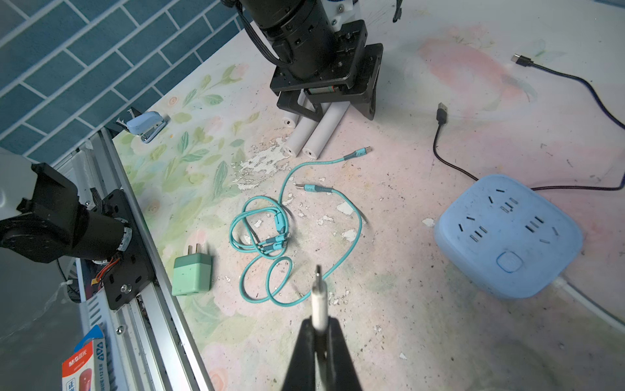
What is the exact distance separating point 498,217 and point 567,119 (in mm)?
174

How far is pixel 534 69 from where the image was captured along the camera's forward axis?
304 millimetres

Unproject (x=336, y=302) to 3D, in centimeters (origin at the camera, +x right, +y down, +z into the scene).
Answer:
(2.5, 10.8, 25.3)

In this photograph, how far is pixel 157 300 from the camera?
31.0 centimetres

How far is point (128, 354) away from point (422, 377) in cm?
36.0

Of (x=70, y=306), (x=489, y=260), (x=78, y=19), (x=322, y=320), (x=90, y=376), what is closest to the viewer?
(x=322, y=320)

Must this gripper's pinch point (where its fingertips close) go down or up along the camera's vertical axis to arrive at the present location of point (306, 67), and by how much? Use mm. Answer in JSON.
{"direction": "up", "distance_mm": 177}

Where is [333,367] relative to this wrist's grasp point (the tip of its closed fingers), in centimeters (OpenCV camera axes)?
(0.5, -0.3, -2.7)

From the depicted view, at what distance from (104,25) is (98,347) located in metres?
0.516

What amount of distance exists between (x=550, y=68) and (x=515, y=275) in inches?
11.40

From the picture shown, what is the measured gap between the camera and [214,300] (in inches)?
11.42

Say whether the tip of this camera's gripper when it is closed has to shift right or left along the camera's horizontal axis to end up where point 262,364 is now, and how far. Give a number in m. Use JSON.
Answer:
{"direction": "left", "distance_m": 0.061}

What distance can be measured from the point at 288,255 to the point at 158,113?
393 millimetres

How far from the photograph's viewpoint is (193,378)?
0.262 m

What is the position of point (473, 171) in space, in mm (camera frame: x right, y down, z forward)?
(195, -36, 272)

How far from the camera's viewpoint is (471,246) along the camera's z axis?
21.5 centimetres

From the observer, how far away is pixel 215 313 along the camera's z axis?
28.4 cm

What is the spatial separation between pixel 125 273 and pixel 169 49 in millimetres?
455

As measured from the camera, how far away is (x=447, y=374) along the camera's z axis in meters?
0.207

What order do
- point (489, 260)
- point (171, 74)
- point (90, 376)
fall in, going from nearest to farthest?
point (489, 260) < point (90, 376) < point (171, 74)

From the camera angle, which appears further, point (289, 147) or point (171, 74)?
point (171, 74)

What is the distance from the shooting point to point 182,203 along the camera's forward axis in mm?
366

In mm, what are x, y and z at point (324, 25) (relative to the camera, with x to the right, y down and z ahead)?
(8, -150, 200)

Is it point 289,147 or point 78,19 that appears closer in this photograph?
point 289,147

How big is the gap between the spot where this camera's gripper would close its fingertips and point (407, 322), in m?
0.178

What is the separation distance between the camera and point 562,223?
20.5 cm

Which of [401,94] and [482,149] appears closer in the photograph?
[482,149]
